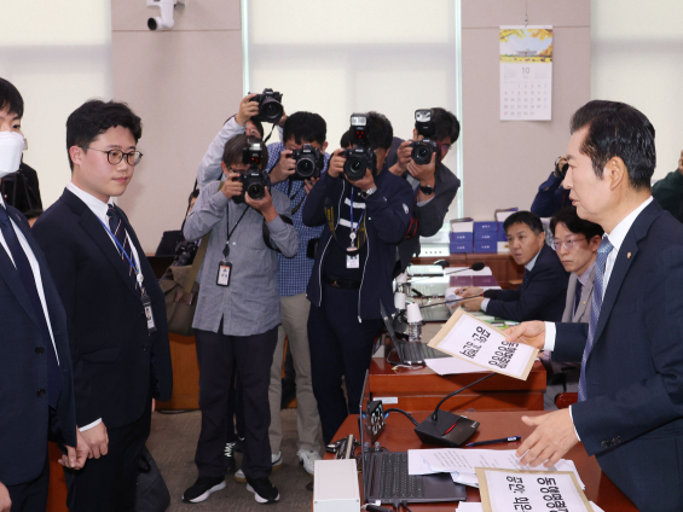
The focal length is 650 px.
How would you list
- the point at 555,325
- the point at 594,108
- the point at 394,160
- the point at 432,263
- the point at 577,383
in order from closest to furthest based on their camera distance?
the point at 594,108 < the point at 555,325 < the point at 577,383 < the point at 394,160 < the point at 432,263

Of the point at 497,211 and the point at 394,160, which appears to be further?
the point at 497,211

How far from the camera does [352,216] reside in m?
2.88

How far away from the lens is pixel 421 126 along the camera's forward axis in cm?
313

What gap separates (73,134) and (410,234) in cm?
163

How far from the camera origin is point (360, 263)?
2.88 metres

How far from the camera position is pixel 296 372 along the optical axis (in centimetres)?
336

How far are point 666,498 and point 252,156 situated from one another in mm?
2068

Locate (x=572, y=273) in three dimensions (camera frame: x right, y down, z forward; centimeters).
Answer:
(103, 8, 290)

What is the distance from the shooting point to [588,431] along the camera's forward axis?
1.28 meters

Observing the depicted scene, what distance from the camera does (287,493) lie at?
3.04 metres

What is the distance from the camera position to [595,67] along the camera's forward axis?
5042mm

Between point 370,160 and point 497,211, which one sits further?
point 497,211

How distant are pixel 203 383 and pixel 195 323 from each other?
27 centimetres

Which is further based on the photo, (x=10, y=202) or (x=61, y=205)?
(x=10, y=202)

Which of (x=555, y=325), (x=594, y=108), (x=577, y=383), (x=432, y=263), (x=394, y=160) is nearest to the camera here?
(x=594, y=108)

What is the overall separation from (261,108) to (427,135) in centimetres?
80

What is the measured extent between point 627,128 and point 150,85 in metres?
4.21

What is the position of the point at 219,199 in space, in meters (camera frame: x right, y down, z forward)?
(-0.52, -0.24, 2.80)

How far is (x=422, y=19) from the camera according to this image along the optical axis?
196 inches

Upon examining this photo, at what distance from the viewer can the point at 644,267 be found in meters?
1.29

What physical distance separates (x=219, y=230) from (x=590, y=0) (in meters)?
3.61

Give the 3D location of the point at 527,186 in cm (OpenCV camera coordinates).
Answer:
(141, -53, 491)
